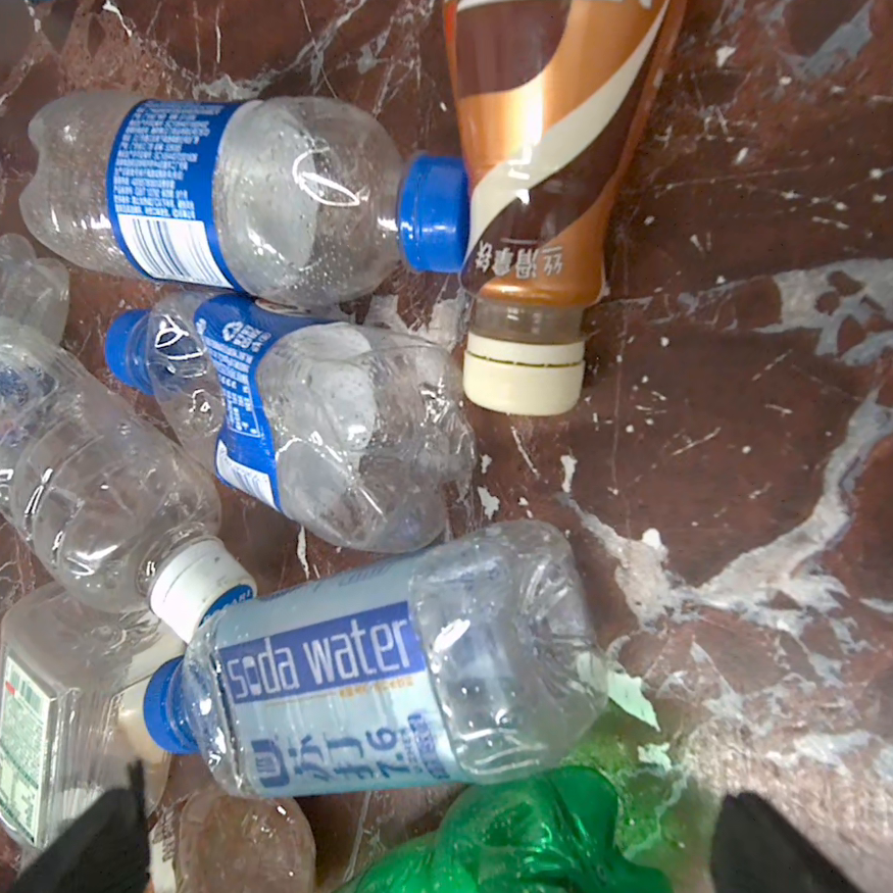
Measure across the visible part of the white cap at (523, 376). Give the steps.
True size ≈ 3.1 cm
Edges: (464, 372), (582, 380)
Apparent size = sqrt((582 - 464)^2 + (380 - 372)^2) = 118 px
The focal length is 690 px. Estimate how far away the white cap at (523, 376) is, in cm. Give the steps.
Depth = focal length * true size / apparent size = 690 * 3.1 / 118 = 18.1 cm
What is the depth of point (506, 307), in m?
0.174
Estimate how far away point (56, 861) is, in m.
0.077
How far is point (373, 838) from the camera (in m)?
0.247
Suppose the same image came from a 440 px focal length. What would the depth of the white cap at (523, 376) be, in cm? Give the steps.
Depth = focal length * true size / apparent size = 440 * 3.1 / 118 = 11.6 cm
